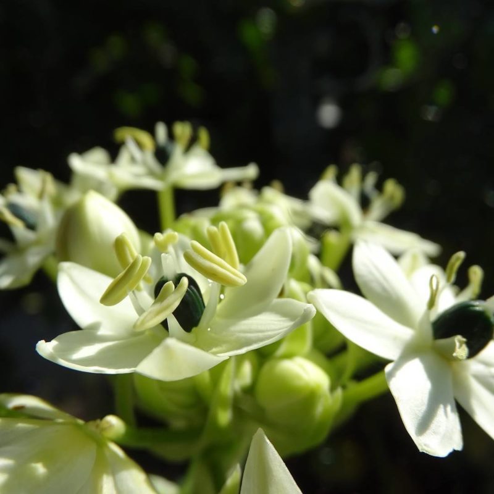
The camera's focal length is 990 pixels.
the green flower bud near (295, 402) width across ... 0.9 centimeters.
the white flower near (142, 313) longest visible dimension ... 3.0 centimeters.
